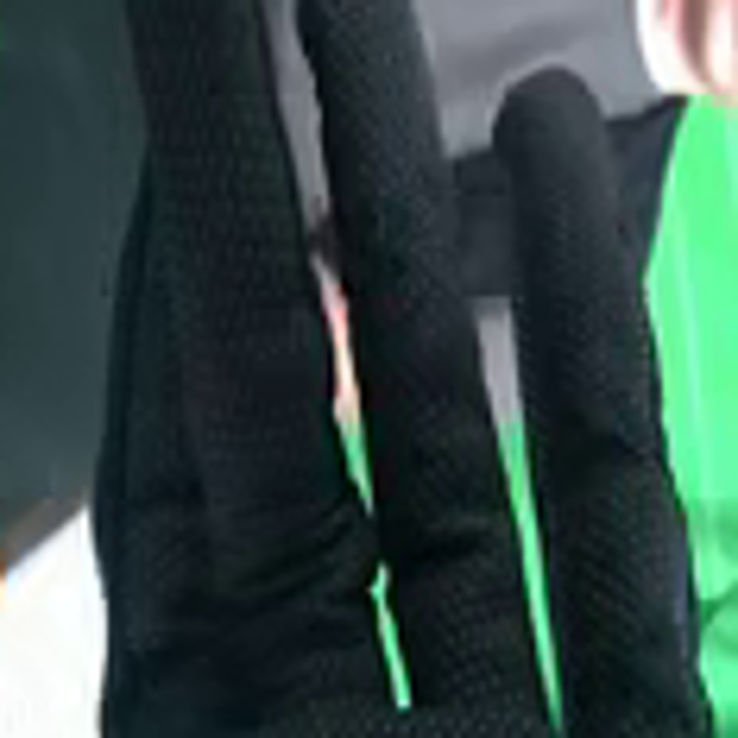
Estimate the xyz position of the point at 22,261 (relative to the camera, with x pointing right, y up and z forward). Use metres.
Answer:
(-0.111, 0.019, 0.236)

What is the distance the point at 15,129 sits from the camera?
24.0 cm

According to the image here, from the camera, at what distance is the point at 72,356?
0.253 meters

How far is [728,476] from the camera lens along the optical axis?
4.576ft

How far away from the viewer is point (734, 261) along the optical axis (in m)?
1.362

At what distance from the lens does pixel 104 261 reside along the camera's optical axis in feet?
0.918

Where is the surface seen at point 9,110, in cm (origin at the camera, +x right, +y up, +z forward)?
(-11.6, 4.7, 23.9)

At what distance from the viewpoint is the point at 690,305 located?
1380mm

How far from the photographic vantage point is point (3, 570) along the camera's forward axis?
0.211 metres

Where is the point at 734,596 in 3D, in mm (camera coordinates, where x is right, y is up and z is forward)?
(750, -262, 1403)

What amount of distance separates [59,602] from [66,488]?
2.2cm

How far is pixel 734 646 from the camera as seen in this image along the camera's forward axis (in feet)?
4.595

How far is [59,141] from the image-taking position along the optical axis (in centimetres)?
26.2
